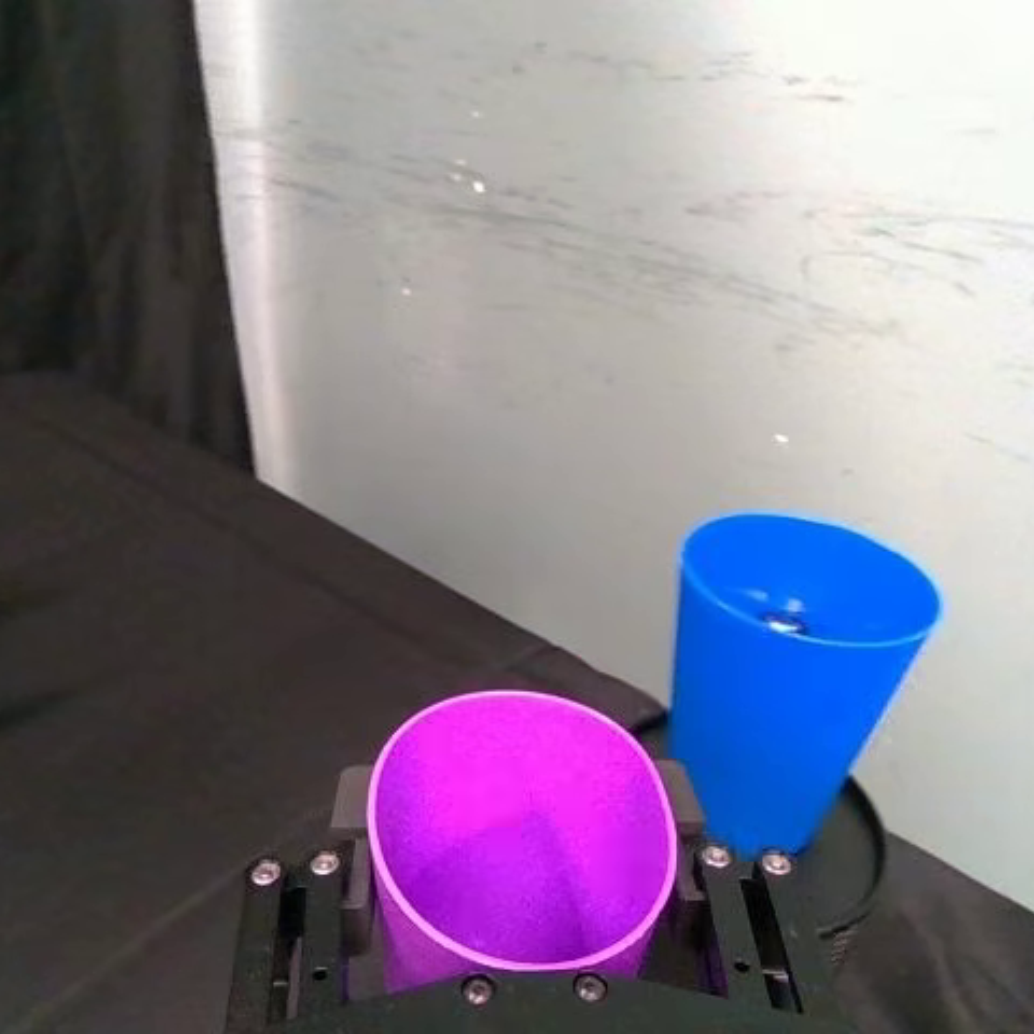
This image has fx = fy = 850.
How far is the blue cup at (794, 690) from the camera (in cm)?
20.0
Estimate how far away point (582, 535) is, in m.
0.826
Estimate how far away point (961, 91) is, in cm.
50.8
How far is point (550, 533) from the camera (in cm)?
85.4
